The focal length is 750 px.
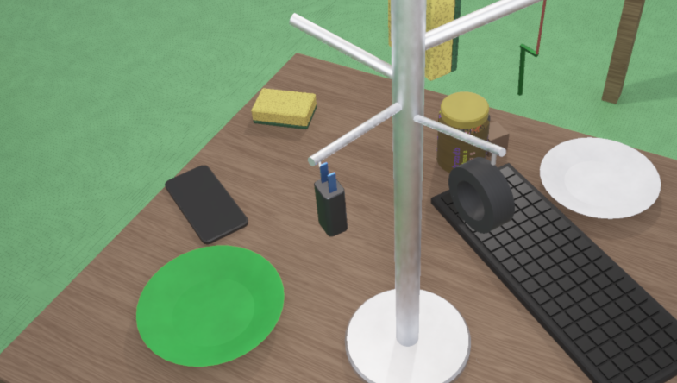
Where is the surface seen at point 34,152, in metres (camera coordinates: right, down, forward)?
(-1.009, -0.130, 2.501)

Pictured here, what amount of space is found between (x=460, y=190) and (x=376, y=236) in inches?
17.06

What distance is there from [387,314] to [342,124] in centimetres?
36.9

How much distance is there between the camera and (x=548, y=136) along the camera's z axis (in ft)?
3.620

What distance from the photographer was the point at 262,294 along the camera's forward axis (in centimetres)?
92.1

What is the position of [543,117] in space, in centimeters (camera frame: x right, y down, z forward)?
(67.2, -24.1, 246.1)

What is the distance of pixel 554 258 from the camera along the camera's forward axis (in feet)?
3.026

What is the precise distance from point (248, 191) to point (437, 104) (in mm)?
331

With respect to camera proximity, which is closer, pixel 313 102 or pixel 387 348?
pixel 387 348

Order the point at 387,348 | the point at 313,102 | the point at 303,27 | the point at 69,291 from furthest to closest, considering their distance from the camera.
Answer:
the point at 313,102 > the point at 69,291 > the point at 387,348 > the point at 303,27

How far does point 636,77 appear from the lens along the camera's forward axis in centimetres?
257.9

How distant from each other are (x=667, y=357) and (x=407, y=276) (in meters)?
0.308

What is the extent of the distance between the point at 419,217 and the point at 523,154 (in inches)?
16.80

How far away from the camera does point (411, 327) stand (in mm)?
825

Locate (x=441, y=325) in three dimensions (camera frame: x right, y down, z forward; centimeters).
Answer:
(11.9, 15.5, 86.8)

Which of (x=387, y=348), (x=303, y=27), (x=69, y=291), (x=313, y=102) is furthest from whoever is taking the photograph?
(x=313, y=102)

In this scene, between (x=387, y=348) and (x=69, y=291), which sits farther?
(x=69, y=291)

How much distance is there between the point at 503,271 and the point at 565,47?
2007mm

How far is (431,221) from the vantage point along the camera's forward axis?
3.284 ft

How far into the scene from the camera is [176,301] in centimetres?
92.9

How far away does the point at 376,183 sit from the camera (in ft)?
3.471

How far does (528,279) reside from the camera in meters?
0.906
